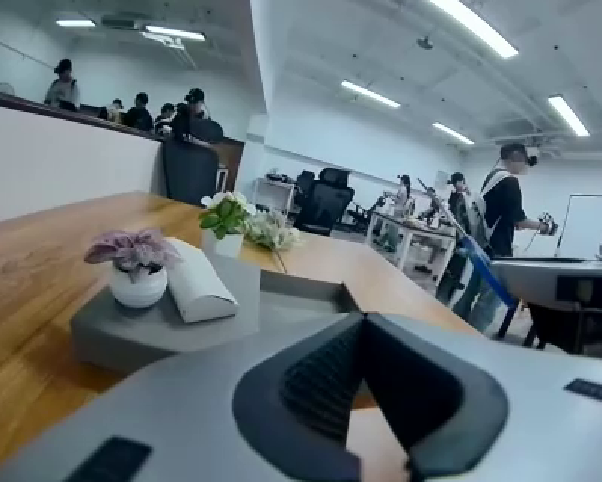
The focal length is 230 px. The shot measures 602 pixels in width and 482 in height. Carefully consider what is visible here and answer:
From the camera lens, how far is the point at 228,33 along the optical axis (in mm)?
3241

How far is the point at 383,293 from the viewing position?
532 mm

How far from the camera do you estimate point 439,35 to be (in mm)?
1957

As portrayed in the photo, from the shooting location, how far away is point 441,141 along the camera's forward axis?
192.52 inches

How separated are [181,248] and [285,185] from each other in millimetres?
4498

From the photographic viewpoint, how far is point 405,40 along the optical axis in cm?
235.9

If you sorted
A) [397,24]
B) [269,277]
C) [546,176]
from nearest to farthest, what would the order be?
[269,277], [397,24], [546,176]

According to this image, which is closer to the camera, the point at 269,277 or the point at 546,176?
the point at 269,277

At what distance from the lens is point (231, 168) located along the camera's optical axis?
4.908m

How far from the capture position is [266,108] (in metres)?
4.026

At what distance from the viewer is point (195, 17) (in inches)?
116.01

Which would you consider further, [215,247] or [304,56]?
[304,56]

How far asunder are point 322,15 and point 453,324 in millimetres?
4063

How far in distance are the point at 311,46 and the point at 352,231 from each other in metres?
3.951

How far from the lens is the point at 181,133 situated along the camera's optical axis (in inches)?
40.12

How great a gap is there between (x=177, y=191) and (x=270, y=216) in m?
0.603

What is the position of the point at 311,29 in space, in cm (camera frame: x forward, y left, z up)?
(285.7, 2.6, 344.4)

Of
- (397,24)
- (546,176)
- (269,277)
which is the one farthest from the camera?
(546,176)

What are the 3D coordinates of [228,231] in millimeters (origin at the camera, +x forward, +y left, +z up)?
(466, 145, 16)

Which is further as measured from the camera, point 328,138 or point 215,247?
point 328,138

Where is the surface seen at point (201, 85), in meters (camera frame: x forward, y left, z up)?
(4.217, 2.302, 3.178)

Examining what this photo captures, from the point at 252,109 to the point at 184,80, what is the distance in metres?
1.658

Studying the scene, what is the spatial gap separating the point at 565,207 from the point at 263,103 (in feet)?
21.143
